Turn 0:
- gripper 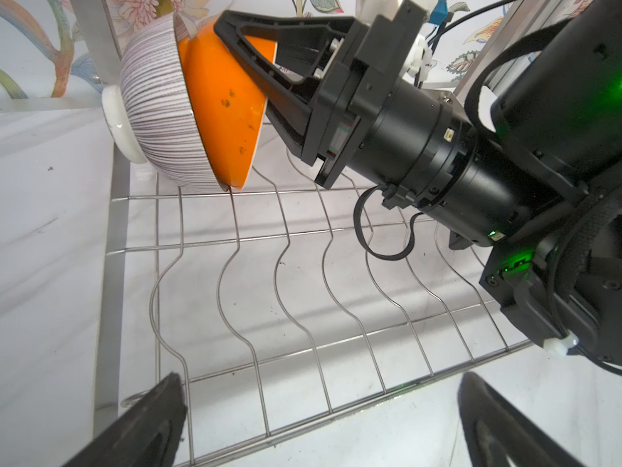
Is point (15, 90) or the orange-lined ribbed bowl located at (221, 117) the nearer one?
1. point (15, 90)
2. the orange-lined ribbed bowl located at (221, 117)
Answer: 2
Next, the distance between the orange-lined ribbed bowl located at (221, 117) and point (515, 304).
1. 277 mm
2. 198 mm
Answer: 2
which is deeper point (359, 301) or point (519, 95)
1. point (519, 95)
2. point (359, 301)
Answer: 2
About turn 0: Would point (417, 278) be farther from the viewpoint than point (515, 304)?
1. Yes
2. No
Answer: 1
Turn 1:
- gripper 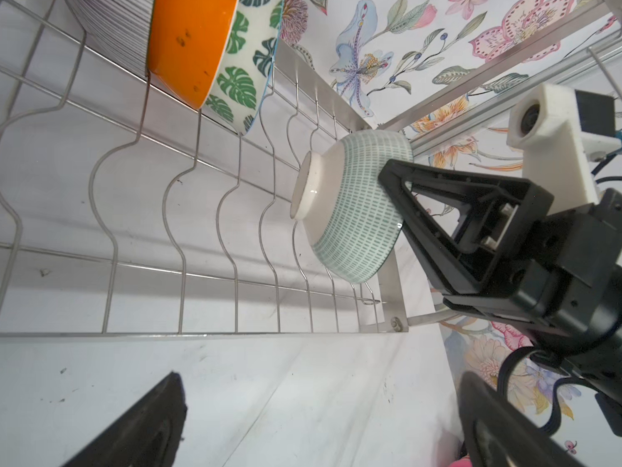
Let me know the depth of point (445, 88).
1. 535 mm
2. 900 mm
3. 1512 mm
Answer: 1
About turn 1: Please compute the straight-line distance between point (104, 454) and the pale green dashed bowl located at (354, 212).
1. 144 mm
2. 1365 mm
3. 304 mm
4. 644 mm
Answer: 1
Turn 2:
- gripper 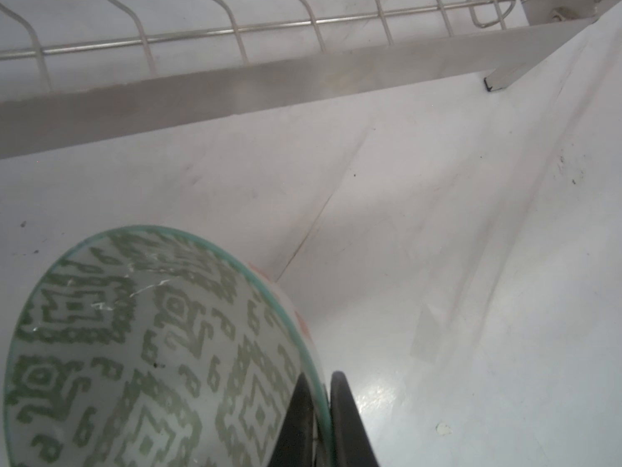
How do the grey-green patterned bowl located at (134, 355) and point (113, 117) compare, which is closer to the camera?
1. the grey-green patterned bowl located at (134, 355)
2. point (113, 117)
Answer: 2
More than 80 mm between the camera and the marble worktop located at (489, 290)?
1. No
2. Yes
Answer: 2
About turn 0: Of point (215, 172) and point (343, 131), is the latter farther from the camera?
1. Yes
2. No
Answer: 2
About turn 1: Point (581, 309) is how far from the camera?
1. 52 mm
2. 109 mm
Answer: 2
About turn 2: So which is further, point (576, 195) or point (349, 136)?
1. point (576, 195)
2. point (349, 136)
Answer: 1
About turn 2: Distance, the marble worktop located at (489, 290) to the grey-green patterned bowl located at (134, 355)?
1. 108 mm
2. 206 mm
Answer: 2
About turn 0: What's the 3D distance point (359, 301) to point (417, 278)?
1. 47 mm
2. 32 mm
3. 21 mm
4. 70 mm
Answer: 4
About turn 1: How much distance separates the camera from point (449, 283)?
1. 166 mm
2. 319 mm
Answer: 1
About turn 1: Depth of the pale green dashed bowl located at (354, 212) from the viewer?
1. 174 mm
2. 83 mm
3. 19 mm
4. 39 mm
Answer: 1
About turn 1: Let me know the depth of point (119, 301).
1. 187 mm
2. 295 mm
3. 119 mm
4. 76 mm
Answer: 1
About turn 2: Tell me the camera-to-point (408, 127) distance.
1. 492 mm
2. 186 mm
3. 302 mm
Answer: 2
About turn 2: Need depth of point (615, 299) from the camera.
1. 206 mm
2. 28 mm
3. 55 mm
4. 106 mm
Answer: 1
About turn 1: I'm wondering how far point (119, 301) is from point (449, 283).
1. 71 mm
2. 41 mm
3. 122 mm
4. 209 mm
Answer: 4
